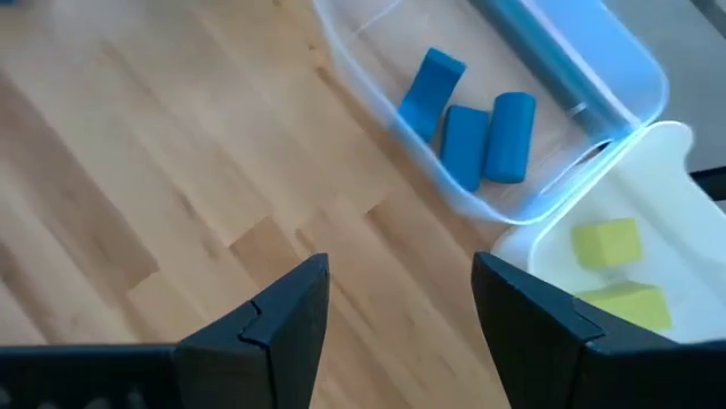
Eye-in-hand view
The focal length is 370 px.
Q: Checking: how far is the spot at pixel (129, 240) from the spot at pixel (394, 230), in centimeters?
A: Looks like 19.3 centimeters.
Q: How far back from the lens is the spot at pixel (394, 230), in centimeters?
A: Estimated at 28.0 centimeters.
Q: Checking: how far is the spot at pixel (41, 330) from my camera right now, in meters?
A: 0.252 meters from the camera.
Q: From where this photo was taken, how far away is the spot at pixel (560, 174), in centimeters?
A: I'd estimate 29.0 centimeters.
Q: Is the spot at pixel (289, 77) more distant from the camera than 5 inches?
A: yep
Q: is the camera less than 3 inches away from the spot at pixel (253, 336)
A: yep
